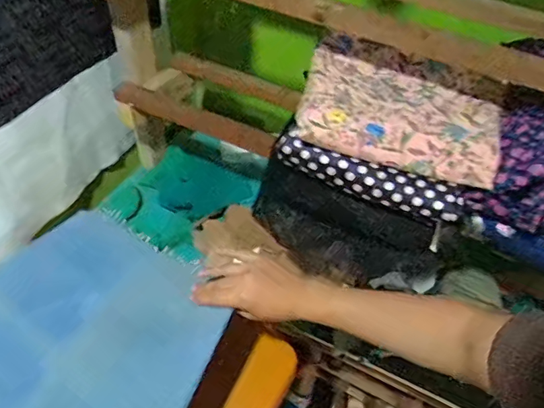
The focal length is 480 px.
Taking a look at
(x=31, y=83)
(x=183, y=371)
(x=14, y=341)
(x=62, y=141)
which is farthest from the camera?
(x=62, y=141)

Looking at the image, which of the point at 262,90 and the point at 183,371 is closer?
the point at 183,371

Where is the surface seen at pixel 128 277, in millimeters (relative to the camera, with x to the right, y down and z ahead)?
(-206, 105, 688)

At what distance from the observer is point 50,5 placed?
756mm

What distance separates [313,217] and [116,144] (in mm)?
552

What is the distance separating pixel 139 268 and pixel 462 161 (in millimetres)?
460

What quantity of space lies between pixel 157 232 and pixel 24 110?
316 mm

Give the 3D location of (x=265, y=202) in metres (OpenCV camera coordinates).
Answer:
(-0.009, -0.002, 0.679)

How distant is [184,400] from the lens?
0.51 meters

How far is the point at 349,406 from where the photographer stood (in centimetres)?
127.4

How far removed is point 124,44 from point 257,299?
56.9 cm

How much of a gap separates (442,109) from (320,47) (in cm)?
19.1

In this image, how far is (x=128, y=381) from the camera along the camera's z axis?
1.778ft

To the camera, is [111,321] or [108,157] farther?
[108,157]

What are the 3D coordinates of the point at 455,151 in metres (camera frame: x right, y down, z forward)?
(0.216, -0.061, 0.562)

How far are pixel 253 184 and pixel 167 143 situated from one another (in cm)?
21.4

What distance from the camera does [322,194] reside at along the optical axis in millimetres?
627

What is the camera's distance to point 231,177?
40.13 inches

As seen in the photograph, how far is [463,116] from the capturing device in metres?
0.59

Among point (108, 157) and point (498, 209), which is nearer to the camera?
point (498, 209)

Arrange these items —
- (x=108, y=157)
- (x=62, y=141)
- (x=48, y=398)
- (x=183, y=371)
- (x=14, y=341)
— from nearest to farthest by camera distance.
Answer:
1. (x=183, y=371)
2. (x=48, y=398)
3. (x=14, y=341)
4. (x=62, y=141)
5. (x=108, y=157)

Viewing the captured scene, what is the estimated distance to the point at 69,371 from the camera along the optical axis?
59.7 centimetres

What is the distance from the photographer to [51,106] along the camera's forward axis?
2.753 ft
